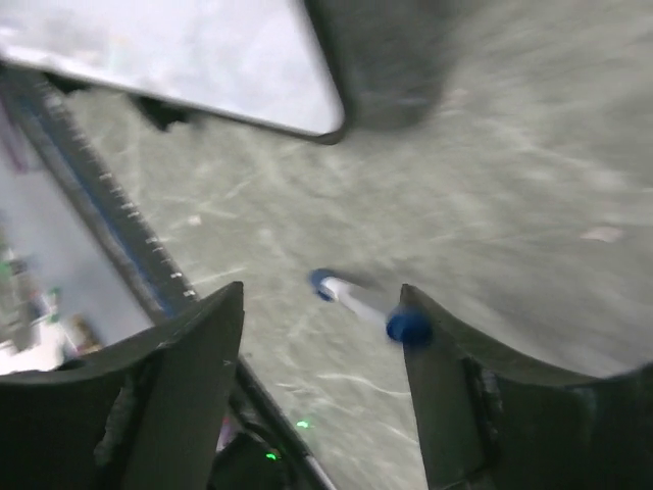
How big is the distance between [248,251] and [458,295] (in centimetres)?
15.2

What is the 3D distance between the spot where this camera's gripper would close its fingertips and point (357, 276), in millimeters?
76

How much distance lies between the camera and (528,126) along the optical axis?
144 mm

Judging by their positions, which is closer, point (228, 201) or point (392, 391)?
point (392, 391)

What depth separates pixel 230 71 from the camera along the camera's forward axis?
0.522 ft

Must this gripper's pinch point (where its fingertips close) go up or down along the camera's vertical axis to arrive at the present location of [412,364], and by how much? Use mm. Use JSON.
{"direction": "down", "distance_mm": 21}

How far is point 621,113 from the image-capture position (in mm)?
126

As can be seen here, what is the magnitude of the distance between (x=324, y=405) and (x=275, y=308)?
0.079 metres

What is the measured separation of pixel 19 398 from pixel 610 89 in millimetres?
161

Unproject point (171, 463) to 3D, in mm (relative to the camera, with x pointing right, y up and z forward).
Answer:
(-37, -50, 89)

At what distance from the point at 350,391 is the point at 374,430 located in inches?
1.20

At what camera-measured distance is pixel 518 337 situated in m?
0.176

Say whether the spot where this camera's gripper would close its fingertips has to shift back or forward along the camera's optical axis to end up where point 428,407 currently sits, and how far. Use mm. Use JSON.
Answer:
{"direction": "back", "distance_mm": 42}

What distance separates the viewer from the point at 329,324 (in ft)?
0.834

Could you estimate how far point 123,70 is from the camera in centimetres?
22.0

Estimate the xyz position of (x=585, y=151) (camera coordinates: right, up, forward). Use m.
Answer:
(0.085, 0.031, 0.135)

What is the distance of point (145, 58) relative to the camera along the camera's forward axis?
7.50 inches

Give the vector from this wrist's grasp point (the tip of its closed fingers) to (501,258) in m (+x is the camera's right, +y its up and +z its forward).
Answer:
(0.075, 0.012, 0.019)

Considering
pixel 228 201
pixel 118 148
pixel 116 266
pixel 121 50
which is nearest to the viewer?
pixel 121 50

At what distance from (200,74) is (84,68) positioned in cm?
13.8

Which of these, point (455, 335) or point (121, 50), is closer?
point (455, 335)

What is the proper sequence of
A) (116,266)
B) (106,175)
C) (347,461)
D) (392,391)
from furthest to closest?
(116,266), (106,175), (347,461), (392,391)

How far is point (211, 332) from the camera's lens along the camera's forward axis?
11.6cm

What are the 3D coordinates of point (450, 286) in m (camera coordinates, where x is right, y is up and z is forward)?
(0.054, -0.020, 0.188)

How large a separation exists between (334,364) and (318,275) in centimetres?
6.7

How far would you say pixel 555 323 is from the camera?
16.3 centimetres

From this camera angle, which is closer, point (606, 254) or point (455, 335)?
point (455, 335)
